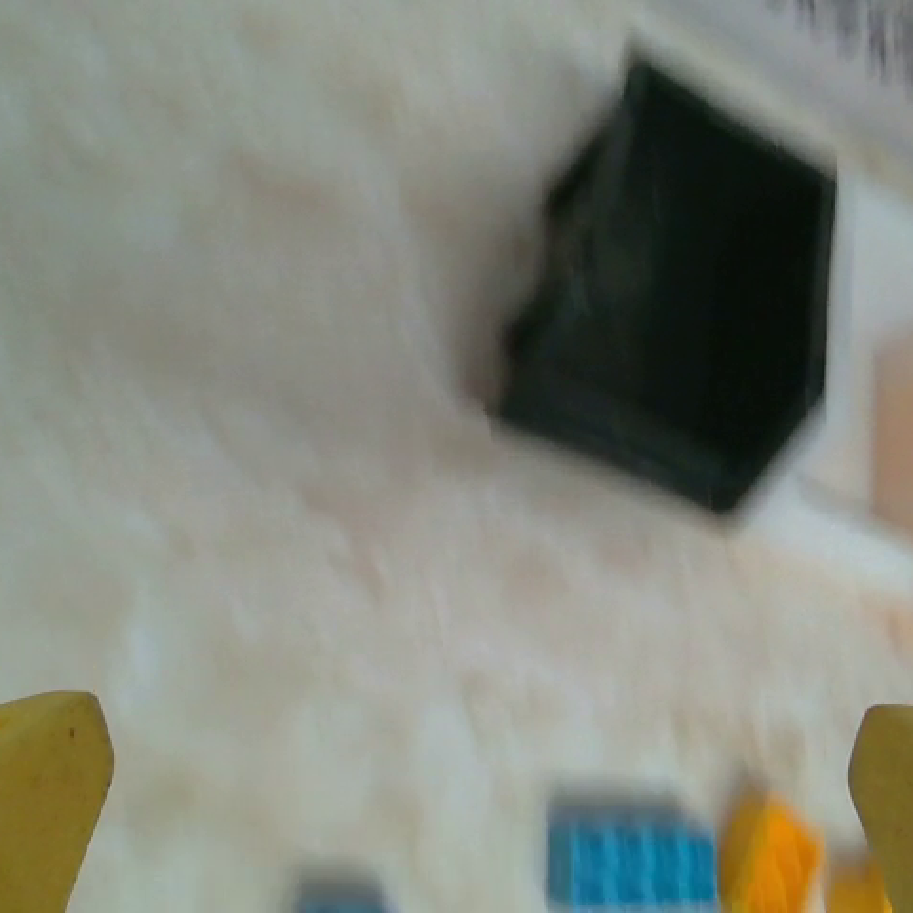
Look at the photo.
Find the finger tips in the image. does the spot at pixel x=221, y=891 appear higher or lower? lower
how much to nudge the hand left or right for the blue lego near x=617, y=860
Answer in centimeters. 5.0 cm to the right
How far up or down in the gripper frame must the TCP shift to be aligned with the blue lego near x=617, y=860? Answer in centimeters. 17.9 cm down
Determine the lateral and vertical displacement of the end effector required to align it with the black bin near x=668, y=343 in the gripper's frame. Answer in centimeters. 9.3 cm to the right, 3.9 cm down
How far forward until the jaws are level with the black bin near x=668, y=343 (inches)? 11.6 in
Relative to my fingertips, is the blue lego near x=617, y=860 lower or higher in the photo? lower
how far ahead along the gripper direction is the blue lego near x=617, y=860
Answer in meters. 0.112 m
